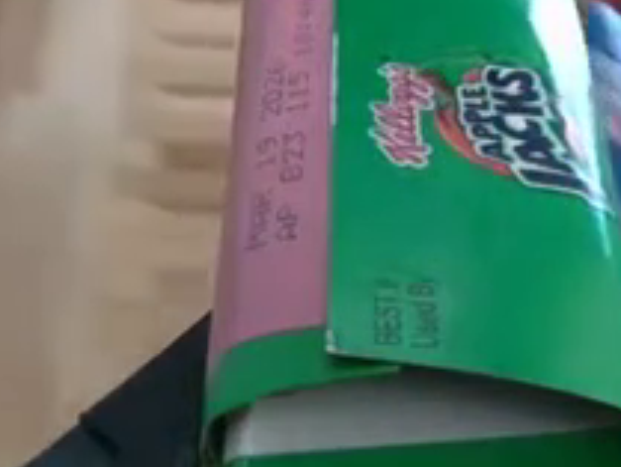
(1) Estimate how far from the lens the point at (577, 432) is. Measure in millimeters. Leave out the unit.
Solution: 73
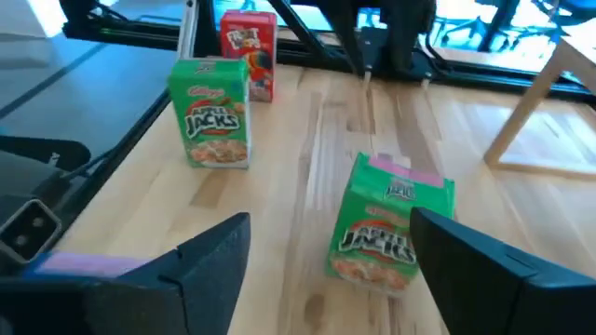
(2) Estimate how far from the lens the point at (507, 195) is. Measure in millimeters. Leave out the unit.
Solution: 376
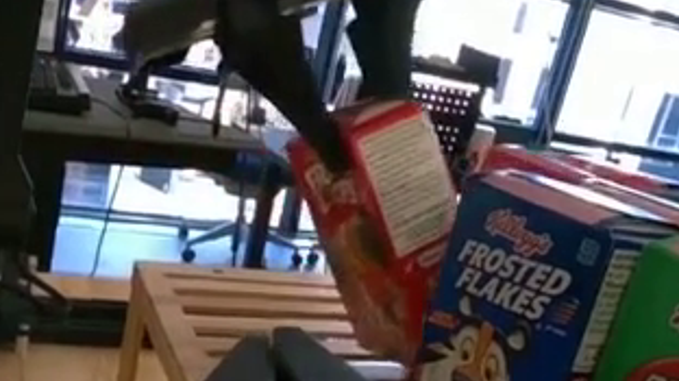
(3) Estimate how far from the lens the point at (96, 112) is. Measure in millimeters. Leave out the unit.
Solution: 1119
